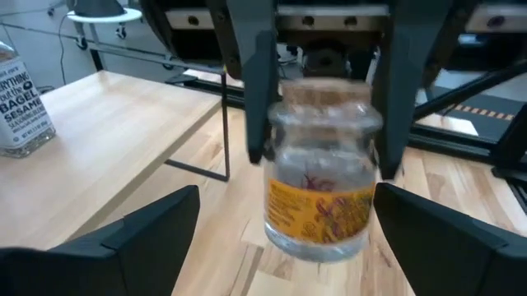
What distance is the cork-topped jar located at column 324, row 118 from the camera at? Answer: about 3.0 inches
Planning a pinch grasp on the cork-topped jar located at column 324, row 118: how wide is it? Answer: about 1.4 inches
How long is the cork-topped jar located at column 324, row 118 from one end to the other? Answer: about 2.4 inches
